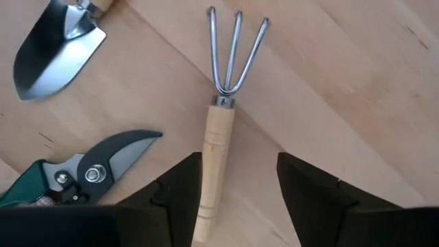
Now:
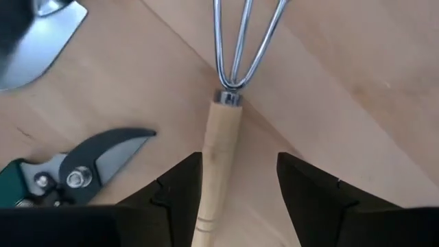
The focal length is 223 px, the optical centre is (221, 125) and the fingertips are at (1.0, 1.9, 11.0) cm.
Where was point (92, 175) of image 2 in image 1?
[106, 172]
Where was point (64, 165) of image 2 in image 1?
[81, 163]
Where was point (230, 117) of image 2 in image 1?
[225, 117]
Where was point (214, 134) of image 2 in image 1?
[212, 131]
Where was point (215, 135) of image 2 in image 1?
[213, 132]
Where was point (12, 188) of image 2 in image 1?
[34, 185]
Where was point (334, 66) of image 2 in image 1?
[307, 76]
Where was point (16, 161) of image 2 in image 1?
[39, 162]
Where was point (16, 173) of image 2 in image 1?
[39, 172]
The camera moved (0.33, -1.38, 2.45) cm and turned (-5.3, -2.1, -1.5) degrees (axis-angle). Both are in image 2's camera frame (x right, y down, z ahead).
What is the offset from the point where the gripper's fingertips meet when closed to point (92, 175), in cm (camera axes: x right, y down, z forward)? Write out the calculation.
Same point in image 1: (106, 172)
Lens distortion: small
With the camera's turn undone = (106, 172) rotated by (5.3, 2.1, 1.5) degrees = (117, 147)
Parallax in y = 147 − 175 = -28 px
Pixels from centre = 147 − 125 = 22 px
Depth = (focal length × move down − pixels from centre × move ahead) / parallax = (223 × (-1.38) − 22 × 2.45) / (-28) = (-307.74 − 53.9) / (-28) = -361.64 / (-28) = 12.9 cm
Right of the camera = (x − centre x) × depth / focal length = (92 − 221) × 12.9 / 223 = -7.5 cm
Down from the camera = (y − centre y) × depth / focal length = (175 − 125) × 12.9 / 223 = 2.9 cm
From the fingertips = (right, down, depth) − fingertips = (-7.5, 2.9, 12.9) − (1.0, 1.9, 11.0) = (-8.5, 1.0, 1.9) cm
Between the fingers? no
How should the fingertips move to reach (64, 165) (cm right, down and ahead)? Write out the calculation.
Same point in image 1: (81, 163)
Lens distortion: small
With the camera's turn undone = (81, 163) rotated by (5.3, 2.1, 1.5) degrees = (93, 138)
Parallax in x = 93 − 64 = 29 px
Pixels from centre = 93 − 221 = -128 px
Depth = (focal length × move right − pixels from centre × move ahead) / parallax = (223 × 0.33 − (-128) × 2.45) / 29 = (73.59 − (-313.6)) / 29 = 387.19 / 29 = 13.4 cm
Right of the camera = (x − centre x) × depth / focal length = (64 − 221) × 13.4 / 223 = -9.4 cm
Down from the camera = (y − centre y) × depth / focal length = (165 − 125) × 13.4 / 223 = 2.4 cm
From the fingertips = (right, down, depth) − fingertips = (-9.4, 2.4, 13.4) − (1.0, 1.9, 11.0) = (-10.4, 0.5, 2.4) cm
Between the fingers? no
